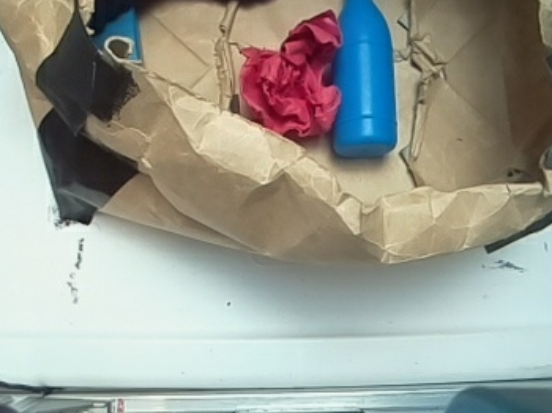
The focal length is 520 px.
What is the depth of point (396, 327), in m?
0.291
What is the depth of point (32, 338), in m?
0.301
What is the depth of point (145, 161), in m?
0.198
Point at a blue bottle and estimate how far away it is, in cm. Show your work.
Position in the image: (365, 62)
Opposite edges: (338, 55), (393, 55)
Size in the image = 393 - 338 = 55 px
Real size: about 2.9 cm
Distance from the camera = focal length * real size / size in the image = 520 * 2.9 / 55 = 27.4 cm
